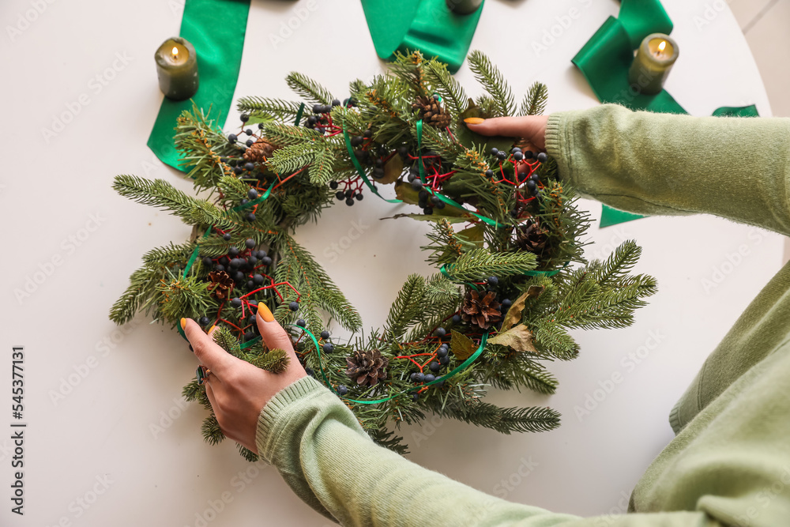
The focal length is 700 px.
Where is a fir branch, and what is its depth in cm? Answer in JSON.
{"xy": [507, 417], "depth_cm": 63.0}
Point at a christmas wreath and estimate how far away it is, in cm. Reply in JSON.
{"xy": [465, 245], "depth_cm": 60.8}
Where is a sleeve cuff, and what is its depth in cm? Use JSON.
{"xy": [284, 412], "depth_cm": 51.8}
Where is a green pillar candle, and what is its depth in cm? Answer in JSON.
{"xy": [177, 69], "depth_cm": 67.3}
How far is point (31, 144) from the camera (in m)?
0.684
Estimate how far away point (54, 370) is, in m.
0.645
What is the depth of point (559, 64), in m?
0.762
